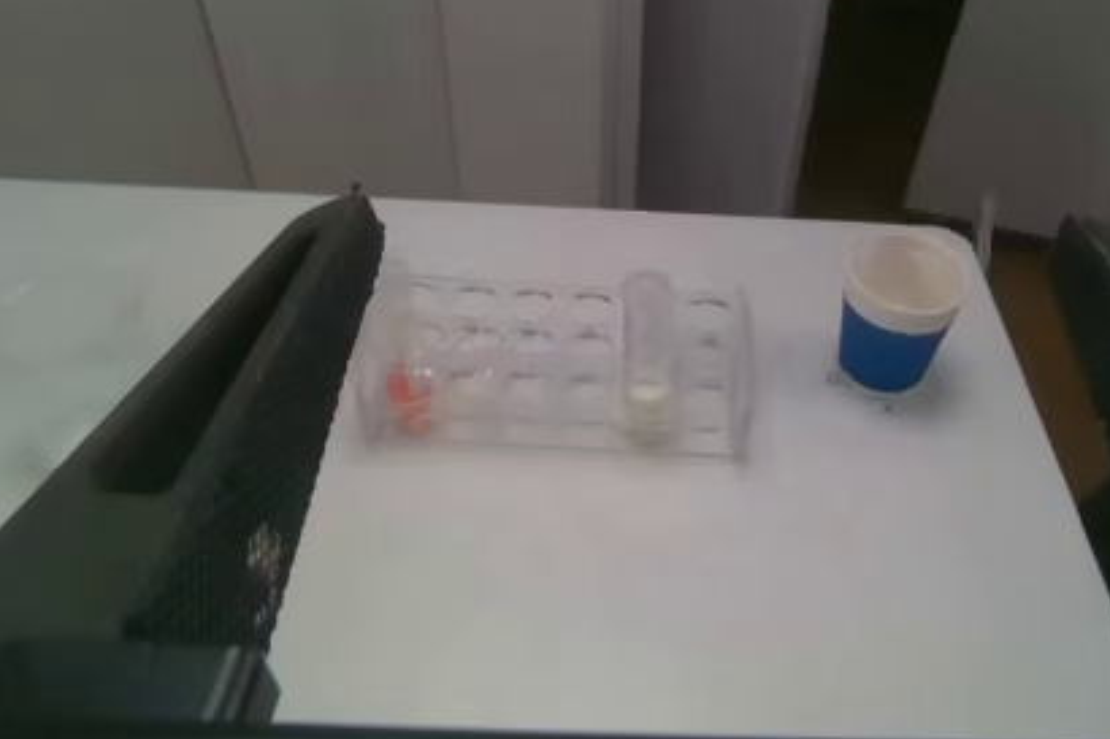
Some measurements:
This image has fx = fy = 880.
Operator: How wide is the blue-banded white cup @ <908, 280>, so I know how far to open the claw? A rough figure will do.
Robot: 7 cm
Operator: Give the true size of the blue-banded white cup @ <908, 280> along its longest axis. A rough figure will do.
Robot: 10 cm
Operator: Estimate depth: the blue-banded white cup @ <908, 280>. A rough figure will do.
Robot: 55 cm
